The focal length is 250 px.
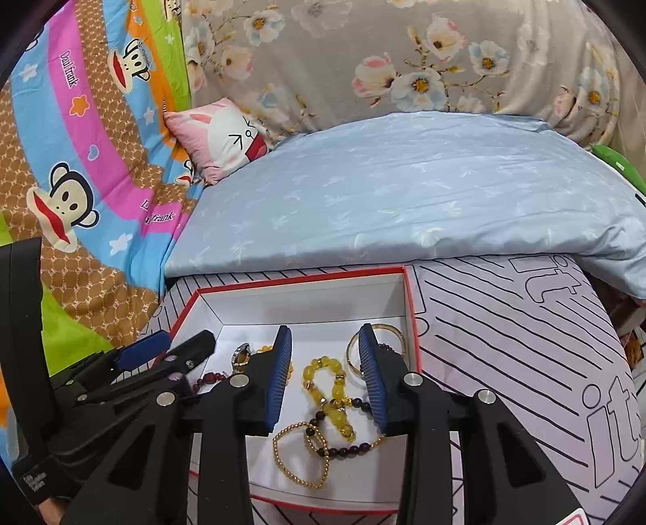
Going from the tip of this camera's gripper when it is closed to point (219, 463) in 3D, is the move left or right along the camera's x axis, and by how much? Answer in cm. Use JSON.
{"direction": "left", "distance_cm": 2.7}

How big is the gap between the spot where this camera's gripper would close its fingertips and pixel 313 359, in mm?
107

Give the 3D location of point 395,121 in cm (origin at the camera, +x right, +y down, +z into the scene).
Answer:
(26.4, -55.6, 78.1)

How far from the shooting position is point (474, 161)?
42.5 centimetres

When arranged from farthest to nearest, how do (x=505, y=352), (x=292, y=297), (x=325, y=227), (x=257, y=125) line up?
(x=257, y=125) > (x=325, y=227) > (x=292, y=297) > (x=505, y=352)

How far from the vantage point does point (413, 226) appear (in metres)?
0.293

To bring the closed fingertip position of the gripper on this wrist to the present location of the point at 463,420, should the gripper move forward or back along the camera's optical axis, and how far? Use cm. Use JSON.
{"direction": "back", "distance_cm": 6.9}

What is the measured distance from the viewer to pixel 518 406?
132 millimetres

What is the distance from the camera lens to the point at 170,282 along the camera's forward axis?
1.414 ft

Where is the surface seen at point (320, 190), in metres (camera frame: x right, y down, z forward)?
(-0.007, -0.156, 0.460)

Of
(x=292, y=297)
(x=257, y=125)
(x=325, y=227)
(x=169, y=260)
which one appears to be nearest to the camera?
(x=292, y=297)

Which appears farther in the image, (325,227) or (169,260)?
(169,260)

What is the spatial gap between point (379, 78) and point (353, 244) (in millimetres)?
829

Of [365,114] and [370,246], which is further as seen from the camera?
[365,114]

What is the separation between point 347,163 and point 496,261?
41.4 cm

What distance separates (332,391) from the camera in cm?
19.5

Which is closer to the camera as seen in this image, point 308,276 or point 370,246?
point 308,276

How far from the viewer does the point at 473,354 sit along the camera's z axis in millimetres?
184

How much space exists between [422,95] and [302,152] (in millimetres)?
536

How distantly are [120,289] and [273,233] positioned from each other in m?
0.331

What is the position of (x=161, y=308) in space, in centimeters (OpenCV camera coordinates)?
(-28.4, 6.4, 36.5)

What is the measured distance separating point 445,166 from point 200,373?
534 millimetres

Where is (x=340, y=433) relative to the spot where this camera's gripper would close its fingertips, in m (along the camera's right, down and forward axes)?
(0.011, 0.090, 0.037)

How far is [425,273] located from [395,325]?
0.263 ft

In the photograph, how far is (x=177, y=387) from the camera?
8.7 cm

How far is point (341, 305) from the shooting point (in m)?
0.241

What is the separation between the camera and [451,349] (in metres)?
0.196
